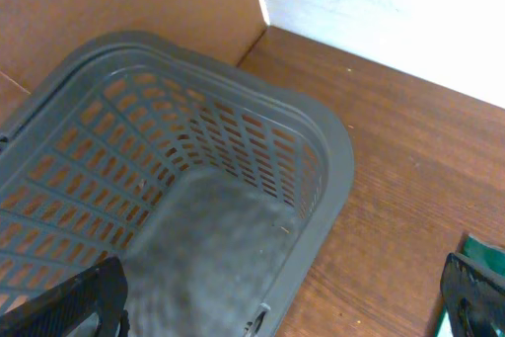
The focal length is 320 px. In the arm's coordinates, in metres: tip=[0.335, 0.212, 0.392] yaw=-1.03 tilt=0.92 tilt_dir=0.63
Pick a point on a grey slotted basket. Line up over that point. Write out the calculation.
Grey slotted basket: at (216, 179)
Spot straight below the gripper: (315, 309)
Error right in the picture ≈ -0.156 m
Error up in the picture ≈ 0.194 m
Picture right, in the arm's axes = (cos(yaw), sin(yaw)) = (cos(-1.03), sin(-1.03)) = (0.515, -0.857)
Picture up, in the arm's axes = (-sin(yaw), cos(yaw)) = (0.857, 0.515)
Move = error right × picture right + error up × picture up = -0.156 × (0.515, -0.857) + 0.194 × (0.857, 0.515) = (0.086, 0.234) m
Goal = tip + move = (0.335, 0.212) + (0.086, 0.234) = (0.421, 0.446) m
Distance to move = √(0.086² + 0.234²) = 0.249 m
Lined up already (within 0.02 m)? 0.249 ≥ 0.02, so no
